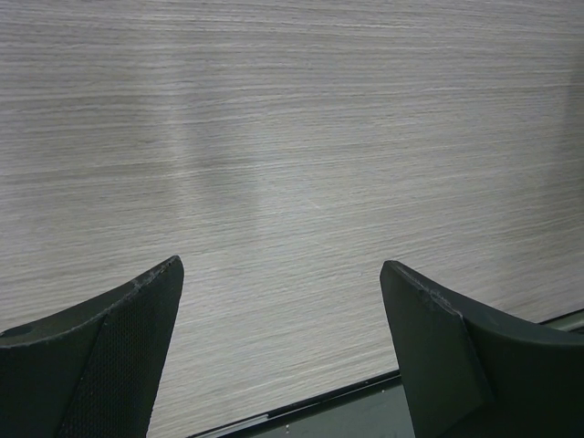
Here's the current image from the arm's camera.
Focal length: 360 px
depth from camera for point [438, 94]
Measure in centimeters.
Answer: Its depth is about 33.0 centimetres.
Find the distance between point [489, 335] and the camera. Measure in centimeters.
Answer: Around 7.2 centimetres.
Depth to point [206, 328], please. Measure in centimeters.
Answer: It's roughly 29.2 centimetres from the lens.
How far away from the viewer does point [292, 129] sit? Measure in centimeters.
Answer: 28.6 centimetres.
